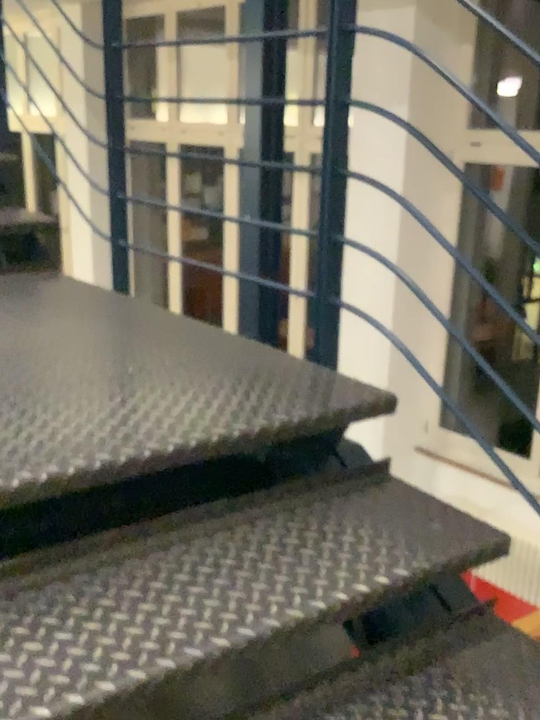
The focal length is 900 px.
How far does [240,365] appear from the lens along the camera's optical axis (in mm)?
1899

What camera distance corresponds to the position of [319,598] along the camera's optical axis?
137 cm

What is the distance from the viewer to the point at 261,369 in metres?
1.87

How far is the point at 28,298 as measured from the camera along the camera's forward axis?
8.31ft

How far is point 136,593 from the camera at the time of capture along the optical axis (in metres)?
1.33

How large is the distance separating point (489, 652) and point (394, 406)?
20.7 inches

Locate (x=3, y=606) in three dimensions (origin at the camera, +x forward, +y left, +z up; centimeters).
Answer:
(128, 39, -36)

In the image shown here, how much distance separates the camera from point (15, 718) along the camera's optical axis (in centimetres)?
106

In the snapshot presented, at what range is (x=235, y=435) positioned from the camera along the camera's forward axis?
1.55m

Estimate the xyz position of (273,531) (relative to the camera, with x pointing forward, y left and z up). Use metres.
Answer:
(1.57, -0.01, -0.30)

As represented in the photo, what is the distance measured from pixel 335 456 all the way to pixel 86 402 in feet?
1.67

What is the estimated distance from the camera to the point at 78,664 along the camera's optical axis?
1139 millimetres

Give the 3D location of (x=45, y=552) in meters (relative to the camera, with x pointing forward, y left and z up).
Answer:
(1.51, 0.38, -0.33)

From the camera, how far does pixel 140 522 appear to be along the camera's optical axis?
1.62 m
